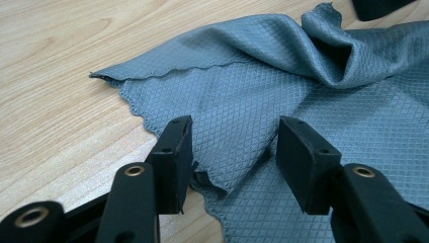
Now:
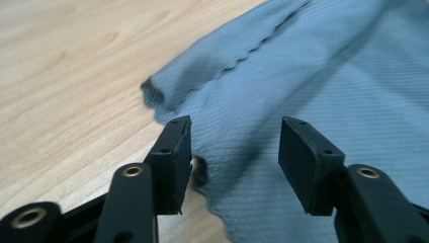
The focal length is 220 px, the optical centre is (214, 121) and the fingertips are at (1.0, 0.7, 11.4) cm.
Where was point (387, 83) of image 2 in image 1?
[403, 87]
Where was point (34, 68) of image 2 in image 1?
[17, 53]
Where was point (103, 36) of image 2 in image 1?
[96, 21]
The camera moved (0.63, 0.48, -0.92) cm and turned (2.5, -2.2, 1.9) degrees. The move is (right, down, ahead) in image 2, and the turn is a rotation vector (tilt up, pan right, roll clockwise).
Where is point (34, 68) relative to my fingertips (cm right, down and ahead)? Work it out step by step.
Same point in image 1: (17, 53)
Lens distortion: small
Without the rotation = (17, 53) rotated by (-2.5, 2.2, -1.9) degrees = (32, 72)
Shift in y = 72 − 68 = 4 px, too small to triangulate
Depth ≈ 16.5 cm
Right of the camera ≈ -13.6 cm
Down from the camera ≈ -4.1 cm
From the fingertips = (right, down, depth) − fingertips = (-13.6, -4.1, 16.5) − (1.0, 0.7, 11.4) = (-14.6, -4.8, 5.1) cm
Would closing now pinch that exact spot? no
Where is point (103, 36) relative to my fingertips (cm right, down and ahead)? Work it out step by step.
Same point in image 1: (96, 21)
Lens distortion: small
Without the rotation = (96, 21) rotated by (-2.5, 2.2, -1.9) degrees = (106, 38)
Shift in x = 106 − 103 = 3 px, too small to triangulate
Depth ≈ 18.3 cm
Right of the camera = (x − centre x) × depth ÷ focal length = (103 − 214) × 18.3 ÷ 220 = -9.2 cm
Down from the camera = (y − centre y) × depth ÷ focal length = (36 − 121) × 18.3 ÷ 220 = -7.1 cm
From the fingertips = (right, down, depth) − fingertips = (-9.2, -7.1, 18.3) − (1.0, 0.7, 11.4) = (-10.2, -7.8, 6.9) cm
Would closing now pinch that exact spot? no
